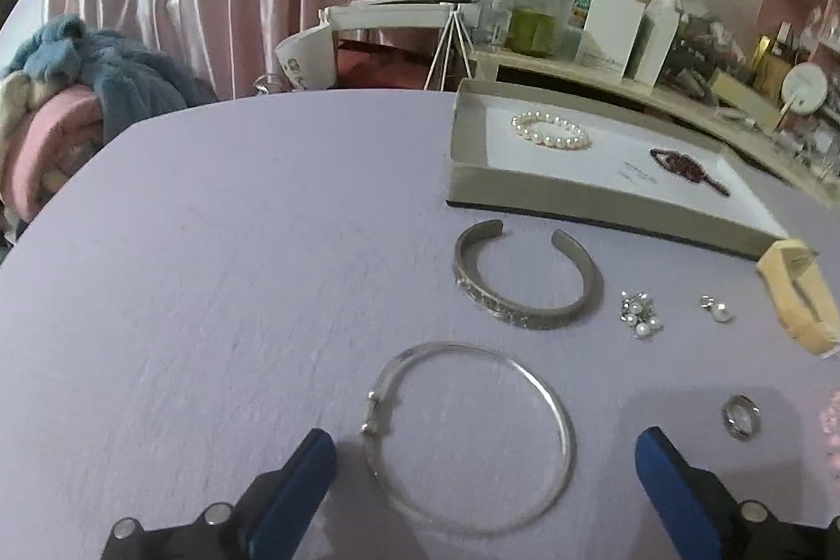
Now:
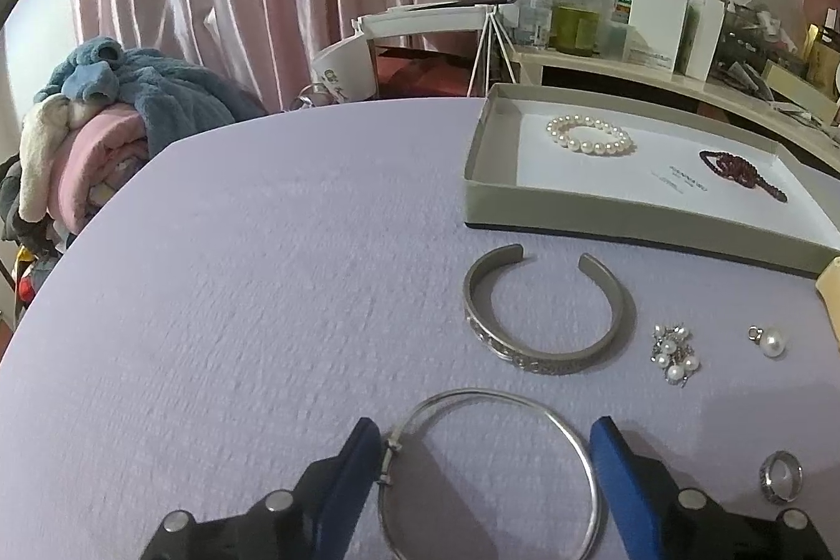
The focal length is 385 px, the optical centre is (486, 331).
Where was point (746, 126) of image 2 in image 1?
[692, 129]
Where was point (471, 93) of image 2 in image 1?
[429, 88]
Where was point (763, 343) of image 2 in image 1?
[714, 309]
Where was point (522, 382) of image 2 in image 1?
[512, 335]
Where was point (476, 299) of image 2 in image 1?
[466, 264]
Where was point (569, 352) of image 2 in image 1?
[553, 309]
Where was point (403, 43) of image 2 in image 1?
[359, 37]
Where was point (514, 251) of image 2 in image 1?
[494, 225]
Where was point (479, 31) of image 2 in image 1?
[441, 29]
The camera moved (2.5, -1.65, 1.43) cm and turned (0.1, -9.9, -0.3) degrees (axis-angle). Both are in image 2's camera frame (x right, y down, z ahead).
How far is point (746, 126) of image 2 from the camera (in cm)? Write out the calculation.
Same point in image 1: (692, 129)
Lens distortion: too large to triangulate
Estimated depth ~ 54.1 cm
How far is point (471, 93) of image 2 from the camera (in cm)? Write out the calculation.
Same point in image 1: (429, 88)
Lens distortion: too large to triangulate
Estimated depth ~ 56.0 cm
